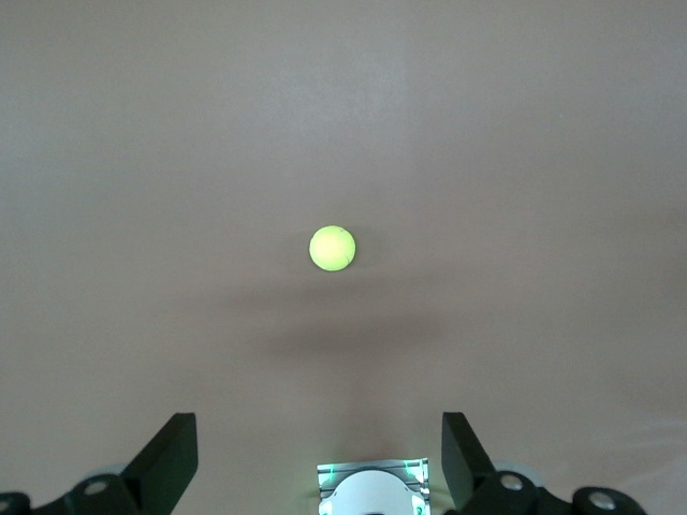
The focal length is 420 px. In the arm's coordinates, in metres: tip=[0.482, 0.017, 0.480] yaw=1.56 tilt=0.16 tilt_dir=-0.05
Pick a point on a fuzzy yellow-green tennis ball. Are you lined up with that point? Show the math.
Fuzzy yellow-green tennis ball: pixel (333, 244)
Spot straight below the gripper: (341, 228)
Gap right in the image ~ -0.012 m
Gap up in the image ~ -0.019 m
Image right, in the arm's axes = (cos(yaw), sin(yaw)) = (cos(1.56), sin(1.56)) = (0.011, 1.000)
Image up, in the arm's axes = (-sin(yaw), cos(yaw)) = (-1.000, 0.011)
Move = gap right * image right + gap up * image up = -0.012 * (0.011, 1.000) + (-0.019) * (-1.000, 0.011) = (0.019, -0.012) m
New position = tip + move = (0.482, 0.017) + (0.019, -0.012) = (0.501, 0.005) m
Length of the move = sqrt(0.019**2 + (-0.012)**2) = 0.022 m
Lined up (within 0.02 m)? 0.022 >= 0.02, so no
